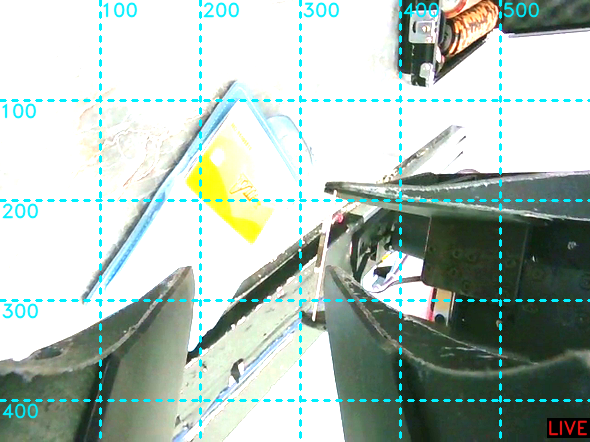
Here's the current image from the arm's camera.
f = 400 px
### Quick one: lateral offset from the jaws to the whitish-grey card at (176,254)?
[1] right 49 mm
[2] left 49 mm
[2] left 49 mm

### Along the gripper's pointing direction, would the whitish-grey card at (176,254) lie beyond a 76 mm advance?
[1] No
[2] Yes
[1] No

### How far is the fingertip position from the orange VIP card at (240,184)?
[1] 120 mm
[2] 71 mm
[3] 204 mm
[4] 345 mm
[1] 120 mm

